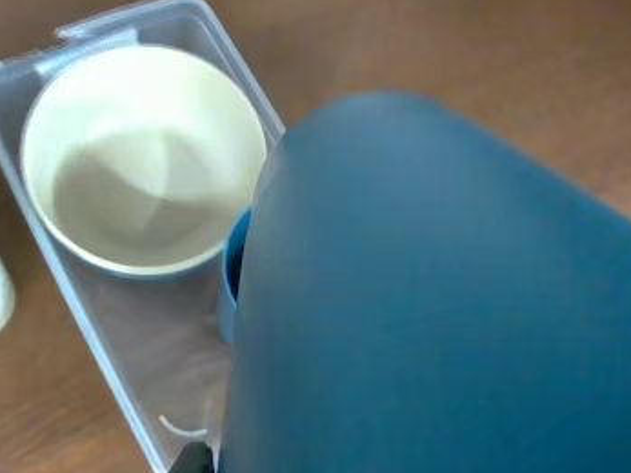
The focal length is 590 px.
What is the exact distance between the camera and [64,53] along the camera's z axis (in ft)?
1.327

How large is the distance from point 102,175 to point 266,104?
0.141 meters

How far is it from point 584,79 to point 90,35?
0.488 m

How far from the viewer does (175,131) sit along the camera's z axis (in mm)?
471

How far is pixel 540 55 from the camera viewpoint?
638mm

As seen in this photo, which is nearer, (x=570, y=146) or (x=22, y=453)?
(x=22, y=453)

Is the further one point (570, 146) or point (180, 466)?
point (570, 146)

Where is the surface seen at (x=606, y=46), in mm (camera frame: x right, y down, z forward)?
(297, -195, 664)

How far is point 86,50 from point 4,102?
0.069 m

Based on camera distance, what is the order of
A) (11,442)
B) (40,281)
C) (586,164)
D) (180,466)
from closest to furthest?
(180,466) → (11,442) → (40,281) → (586,164)

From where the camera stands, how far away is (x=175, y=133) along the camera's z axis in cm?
47.2

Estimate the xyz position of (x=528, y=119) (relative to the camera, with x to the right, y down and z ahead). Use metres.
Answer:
(0.203, -0.113, 0.610)

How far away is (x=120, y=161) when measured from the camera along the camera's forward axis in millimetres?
460

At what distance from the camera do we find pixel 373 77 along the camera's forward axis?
1.898 ft

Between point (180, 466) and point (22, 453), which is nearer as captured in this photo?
point (180, 466)

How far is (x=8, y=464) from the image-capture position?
0.399 meters

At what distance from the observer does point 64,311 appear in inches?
17.35

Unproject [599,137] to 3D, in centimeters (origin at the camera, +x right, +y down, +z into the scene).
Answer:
(27.5, -9.6, 62.6)

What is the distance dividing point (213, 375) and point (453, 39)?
0.405 m

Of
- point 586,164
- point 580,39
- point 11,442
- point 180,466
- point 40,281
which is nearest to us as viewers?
point 180,466

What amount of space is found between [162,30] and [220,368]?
0.264 metres

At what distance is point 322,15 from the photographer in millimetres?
584

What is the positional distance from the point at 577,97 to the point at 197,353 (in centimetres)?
45.5
